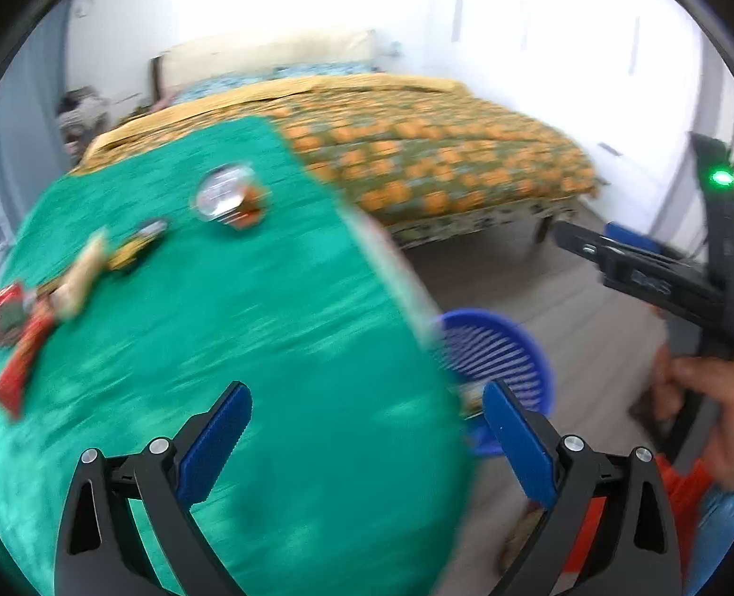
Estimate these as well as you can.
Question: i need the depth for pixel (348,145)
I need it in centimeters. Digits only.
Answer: 49.4

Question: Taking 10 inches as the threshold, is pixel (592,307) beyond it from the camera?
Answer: yes

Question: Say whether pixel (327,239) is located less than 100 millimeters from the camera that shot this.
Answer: no

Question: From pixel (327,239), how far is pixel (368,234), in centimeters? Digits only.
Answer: 4.0

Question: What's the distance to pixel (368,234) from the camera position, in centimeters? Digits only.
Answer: 25.6

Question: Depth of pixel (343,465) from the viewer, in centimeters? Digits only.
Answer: 12.1

